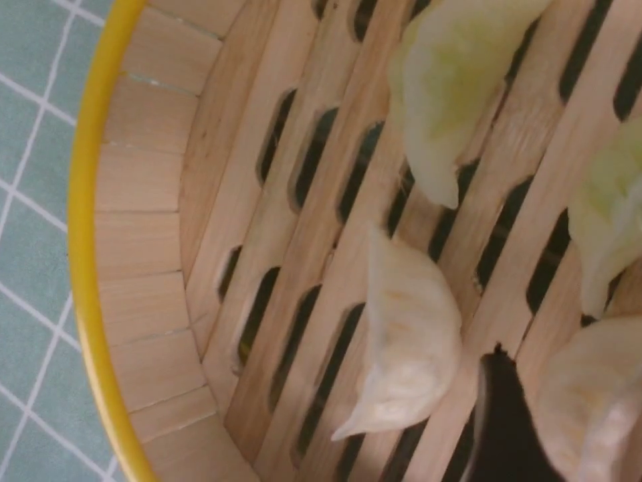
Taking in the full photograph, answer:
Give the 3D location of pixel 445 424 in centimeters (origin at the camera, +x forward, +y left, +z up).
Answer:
(16.2, -3.4, -5.0)

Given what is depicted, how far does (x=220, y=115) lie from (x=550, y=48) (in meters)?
0.100

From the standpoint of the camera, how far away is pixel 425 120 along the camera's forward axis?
0.509ft

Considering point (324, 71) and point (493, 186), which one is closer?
point (493, 186)

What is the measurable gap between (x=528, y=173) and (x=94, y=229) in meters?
0.114

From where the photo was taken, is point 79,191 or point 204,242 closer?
point 79,191

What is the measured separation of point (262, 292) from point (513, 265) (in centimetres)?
7.9

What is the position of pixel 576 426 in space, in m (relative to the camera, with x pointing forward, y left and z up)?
(0.132, -0.057, -0.042)

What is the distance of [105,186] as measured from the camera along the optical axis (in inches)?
6.89

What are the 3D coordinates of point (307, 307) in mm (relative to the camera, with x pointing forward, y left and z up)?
(188, 4, -21)

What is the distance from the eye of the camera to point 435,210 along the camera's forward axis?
0.159 metres

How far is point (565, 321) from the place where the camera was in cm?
14.5

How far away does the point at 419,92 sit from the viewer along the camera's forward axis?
0.507 ft

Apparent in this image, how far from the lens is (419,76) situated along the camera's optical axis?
0.154m

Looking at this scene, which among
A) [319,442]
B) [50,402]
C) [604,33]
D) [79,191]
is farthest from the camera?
[50,402]

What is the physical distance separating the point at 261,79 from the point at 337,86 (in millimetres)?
25

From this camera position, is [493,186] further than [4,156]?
No

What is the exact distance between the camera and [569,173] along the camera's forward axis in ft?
0.476

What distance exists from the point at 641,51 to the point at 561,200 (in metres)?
0.038

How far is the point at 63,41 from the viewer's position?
0.264 meters

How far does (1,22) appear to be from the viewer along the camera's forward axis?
28.2 cm

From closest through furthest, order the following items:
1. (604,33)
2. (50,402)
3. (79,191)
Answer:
1. (604,33)
2. (79,191)
3. (50,402)

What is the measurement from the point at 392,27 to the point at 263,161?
0.182 feet
